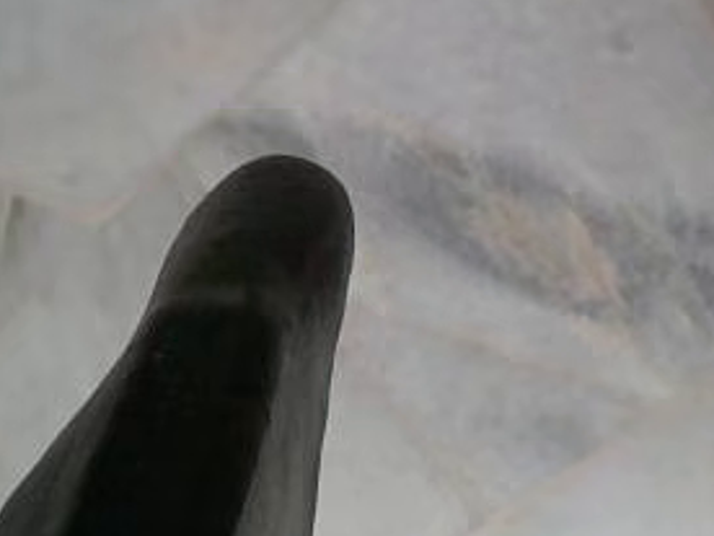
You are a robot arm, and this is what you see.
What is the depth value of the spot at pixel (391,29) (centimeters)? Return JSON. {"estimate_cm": 66.6}
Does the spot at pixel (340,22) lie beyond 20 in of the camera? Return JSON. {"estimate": true}
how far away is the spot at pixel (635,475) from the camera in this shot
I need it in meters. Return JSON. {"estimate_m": 0.673}
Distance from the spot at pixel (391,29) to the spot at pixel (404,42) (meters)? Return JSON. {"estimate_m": 0.012}
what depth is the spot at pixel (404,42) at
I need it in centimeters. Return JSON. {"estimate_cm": 66.5}
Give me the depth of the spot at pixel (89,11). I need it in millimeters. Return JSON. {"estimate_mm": 723}
